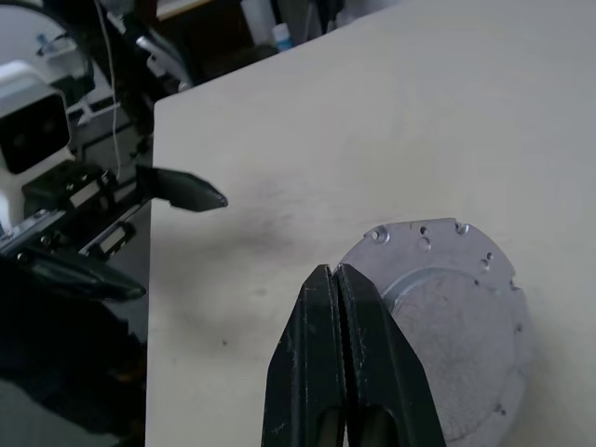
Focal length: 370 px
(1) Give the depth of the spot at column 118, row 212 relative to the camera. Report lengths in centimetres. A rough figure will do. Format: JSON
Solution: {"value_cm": 22}
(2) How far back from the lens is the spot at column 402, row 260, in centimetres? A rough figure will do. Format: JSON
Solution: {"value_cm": 10}
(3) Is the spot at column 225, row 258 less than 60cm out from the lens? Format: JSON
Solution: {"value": true}
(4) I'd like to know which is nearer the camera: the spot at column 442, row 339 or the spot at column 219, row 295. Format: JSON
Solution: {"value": "spot at column 442, row 339"}
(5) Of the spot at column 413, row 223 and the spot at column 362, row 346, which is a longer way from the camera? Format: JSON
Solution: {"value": "spot at column 413, row 223"}
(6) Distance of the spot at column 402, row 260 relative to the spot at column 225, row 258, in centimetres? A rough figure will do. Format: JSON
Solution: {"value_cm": 21}
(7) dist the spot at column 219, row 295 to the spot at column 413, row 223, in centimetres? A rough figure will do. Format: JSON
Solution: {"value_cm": 19}
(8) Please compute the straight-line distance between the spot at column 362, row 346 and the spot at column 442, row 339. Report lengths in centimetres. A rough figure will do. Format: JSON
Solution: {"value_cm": 5}
